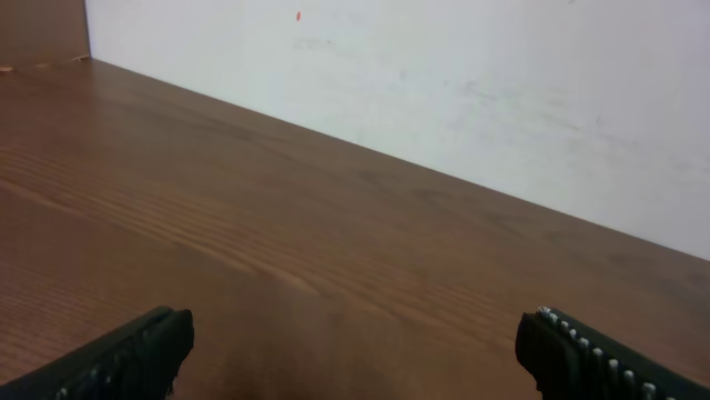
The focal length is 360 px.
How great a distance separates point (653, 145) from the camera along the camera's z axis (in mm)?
548

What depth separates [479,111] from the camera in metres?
0.57

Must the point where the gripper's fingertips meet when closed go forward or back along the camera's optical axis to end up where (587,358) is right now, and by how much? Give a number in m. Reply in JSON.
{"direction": "back", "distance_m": 0.021}

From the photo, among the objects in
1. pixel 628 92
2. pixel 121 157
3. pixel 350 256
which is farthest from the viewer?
pixel 628 92

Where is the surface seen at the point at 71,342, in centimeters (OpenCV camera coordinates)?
(-18.5, 9.2, 23.1)

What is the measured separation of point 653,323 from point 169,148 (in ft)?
2.07

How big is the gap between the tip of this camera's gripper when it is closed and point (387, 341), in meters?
0.22

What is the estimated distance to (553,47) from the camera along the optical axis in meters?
0.51

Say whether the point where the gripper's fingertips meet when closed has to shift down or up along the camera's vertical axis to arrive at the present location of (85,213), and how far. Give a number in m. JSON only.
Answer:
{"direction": "up", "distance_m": 0.022}

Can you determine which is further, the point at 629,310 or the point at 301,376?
the point at 629,310

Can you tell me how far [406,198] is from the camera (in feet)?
1.68

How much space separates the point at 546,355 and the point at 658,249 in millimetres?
694

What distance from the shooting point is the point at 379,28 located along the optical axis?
0.54 meters

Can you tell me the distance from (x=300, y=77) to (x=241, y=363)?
1.529 ft

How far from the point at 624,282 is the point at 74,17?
3.084ft

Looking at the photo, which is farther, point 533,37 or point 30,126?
point 533,37

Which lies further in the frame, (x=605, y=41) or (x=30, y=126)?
(x=605, y=41)

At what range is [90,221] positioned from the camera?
32.1 cm

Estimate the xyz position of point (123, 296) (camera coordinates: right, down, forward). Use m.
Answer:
(-0.176, 0.072, 0.268)

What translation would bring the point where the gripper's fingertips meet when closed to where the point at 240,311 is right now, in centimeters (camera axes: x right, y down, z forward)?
(-9.2, 5.4, 19.0)

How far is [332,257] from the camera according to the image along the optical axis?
0.37 metres

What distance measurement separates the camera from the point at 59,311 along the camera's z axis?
0.24 m

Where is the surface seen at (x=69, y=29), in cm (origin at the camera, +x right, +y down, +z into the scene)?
(-48.0, -28.5, 59.4)

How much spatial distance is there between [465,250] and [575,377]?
1.235 feet

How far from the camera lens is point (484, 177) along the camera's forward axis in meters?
0.62

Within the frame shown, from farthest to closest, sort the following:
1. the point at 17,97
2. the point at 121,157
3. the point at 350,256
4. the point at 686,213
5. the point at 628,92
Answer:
the point at 686,213, the point at 628,92, the point at 17,97, the point at 121,157, the point at 350,256

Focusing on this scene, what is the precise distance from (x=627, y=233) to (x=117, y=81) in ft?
2.96
